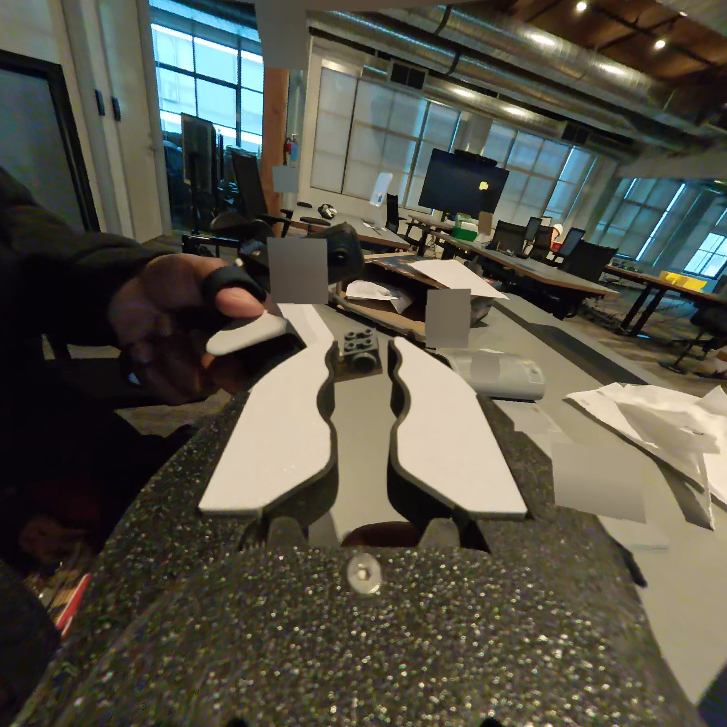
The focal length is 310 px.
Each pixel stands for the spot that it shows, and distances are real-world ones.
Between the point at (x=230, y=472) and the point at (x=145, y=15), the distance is 4.7 meters.
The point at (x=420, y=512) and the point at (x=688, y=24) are 6.0 meters apart.
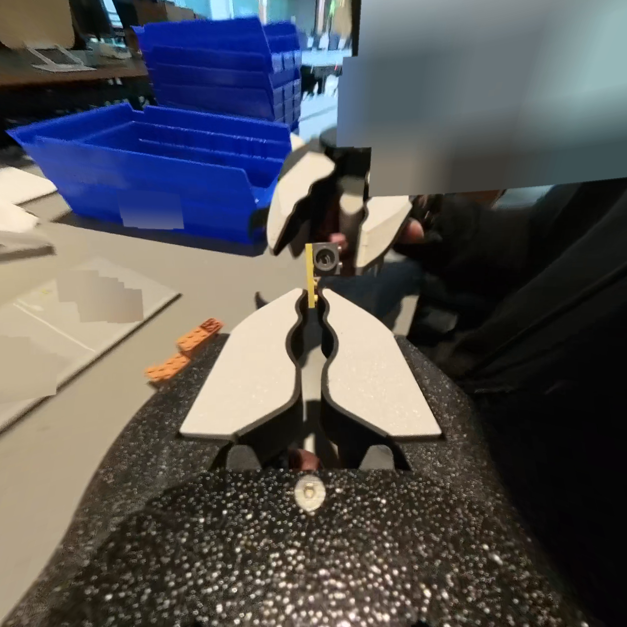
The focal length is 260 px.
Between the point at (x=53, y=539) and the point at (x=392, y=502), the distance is 0.2 meters.
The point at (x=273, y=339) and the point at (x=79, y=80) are 2.2 meters apart.
